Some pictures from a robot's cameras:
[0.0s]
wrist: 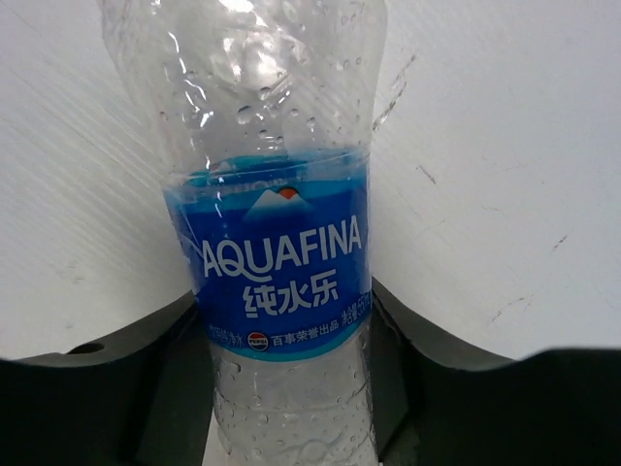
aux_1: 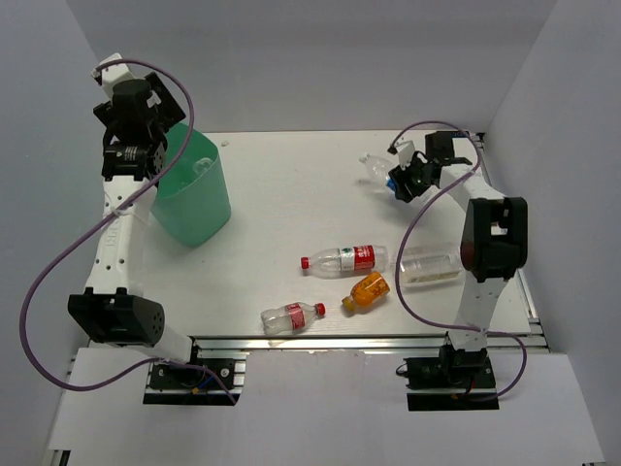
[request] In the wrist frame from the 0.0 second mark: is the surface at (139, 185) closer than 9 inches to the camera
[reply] yes
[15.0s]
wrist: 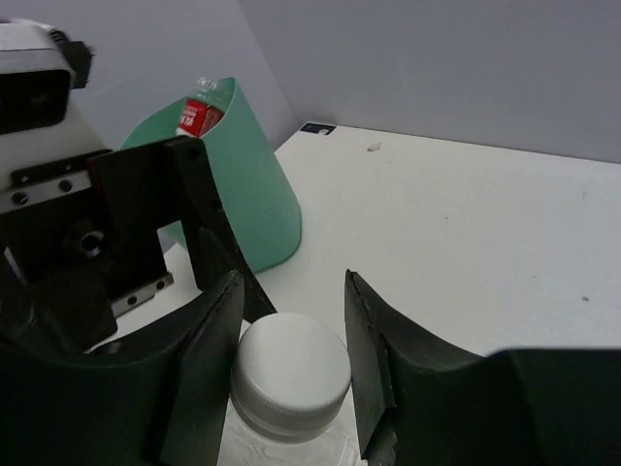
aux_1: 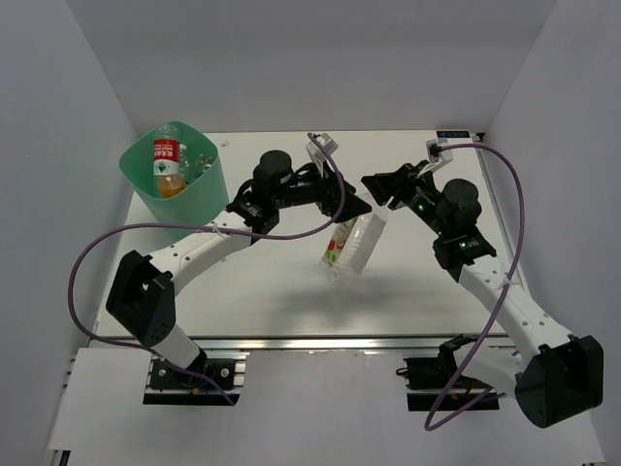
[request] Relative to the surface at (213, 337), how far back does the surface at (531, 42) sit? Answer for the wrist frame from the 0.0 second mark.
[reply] about 1.6 inches
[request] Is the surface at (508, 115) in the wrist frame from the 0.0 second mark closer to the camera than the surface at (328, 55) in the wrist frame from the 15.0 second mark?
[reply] yes
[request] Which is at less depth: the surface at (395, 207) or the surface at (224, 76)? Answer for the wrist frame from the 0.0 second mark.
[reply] the surface at (224, 76)
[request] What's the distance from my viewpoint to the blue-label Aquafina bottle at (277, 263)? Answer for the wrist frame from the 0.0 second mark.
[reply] about 3.8 inches
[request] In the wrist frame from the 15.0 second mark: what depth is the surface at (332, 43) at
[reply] about 27.8 inches
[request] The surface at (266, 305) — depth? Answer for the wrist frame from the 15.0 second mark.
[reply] about 8.3 inches
